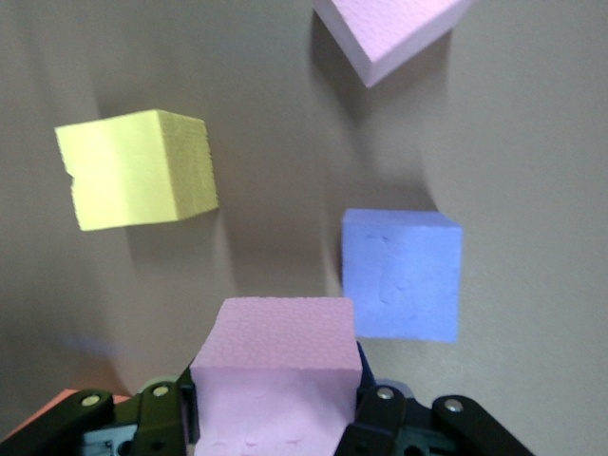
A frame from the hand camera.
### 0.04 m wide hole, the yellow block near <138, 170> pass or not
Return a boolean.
False

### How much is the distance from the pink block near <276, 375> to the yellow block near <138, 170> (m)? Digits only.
0.136

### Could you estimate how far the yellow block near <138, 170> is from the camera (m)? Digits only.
0.196

